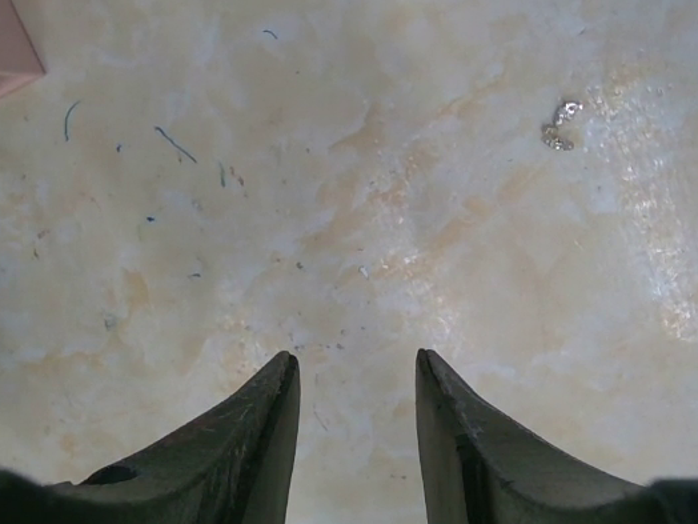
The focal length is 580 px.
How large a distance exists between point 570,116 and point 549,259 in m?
0.059

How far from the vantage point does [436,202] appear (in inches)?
9.69

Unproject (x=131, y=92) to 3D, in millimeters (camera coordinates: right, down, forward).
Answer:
(-98, -76, 265)

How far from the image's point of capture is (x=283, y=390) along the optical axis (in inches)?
4.44

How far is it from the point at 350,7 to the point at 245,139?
0.071 m

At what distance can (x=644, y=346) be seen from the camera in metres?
0.241

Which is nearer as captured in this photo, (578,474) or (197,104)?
(578,474)

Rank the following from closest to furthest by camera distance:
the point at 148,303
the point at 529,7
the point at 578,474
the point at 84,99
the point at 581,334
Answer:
the point at 578,474 < the point at 529,7 < the point at 581,334 < the point at 84,99 < the point at 148,303

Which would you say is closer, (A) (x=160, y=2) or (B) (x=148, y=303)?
(A) (x=160, y=2)

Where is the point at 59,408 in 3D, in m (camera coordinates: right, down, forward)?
(-0.162, 0.082, 0.325)

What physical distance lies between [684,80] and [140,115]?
0.227 meters

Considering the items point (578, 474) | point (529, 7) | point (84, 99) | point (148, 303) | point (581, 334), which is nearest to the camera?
point (578, 474)

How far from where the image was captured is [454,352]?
26.2 centimetres

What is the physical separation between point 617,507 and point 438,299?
0.221 meters

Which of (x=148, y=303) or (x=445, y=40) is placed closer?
(x=445, y=40)

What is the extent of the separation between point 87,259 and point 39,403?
97 millimetres

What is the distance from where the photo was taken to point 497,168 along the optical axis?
0.237 metres

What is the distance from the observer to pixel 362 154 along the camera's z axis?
9.76 inches

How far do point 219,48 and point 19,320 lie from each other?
18.5 centimetres

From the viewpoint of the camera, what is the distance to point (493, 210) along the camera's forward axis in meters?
0.241

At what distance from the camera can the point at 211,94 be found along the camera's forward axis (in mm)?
257

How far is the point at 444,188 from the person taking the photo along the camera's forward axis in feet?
0.800

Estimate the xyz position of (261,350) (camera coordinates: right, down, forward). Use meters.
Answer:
(-0.043, 0.043, 0.285)
